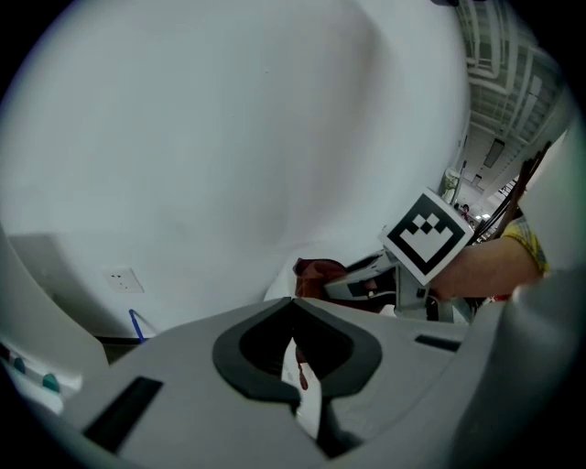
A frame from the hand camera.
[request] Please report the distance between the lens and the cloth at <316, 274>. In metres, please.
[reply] about 0.205 metres
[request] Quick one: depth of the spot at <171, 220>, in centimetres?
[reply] about 18.6 centimetres
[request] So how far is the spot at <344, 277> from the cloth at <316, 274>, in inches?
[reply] about 1.7 inches
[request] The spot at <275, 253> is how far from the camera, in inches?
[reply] about 13.9 inches
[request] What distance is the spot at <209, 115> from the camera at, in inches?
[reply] about 5.3 inches
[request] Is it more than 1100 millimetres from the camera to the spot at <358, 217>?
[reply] no
